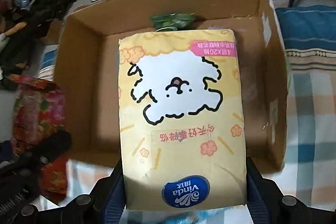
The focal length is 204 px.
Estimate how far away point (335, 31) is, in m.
0.268
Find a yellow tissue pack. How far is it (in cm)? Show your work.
Position in the image: (181, 111)
Endpoints: (118, 126), (244, 115)
Size in the image = √((244 - 118)² + (126 - 115)²) = 126 px
Actual size ≈ 5.9 cm
Depth = focal length · actual size / size in the image = 204 · 5.9 / 126 = 9.6 cm
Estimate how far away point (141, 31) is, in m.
0.361
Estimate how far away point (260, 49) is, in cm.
30.1
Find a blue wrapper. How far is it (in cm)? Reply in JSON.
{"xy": [174, 223], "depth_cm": 28.1}
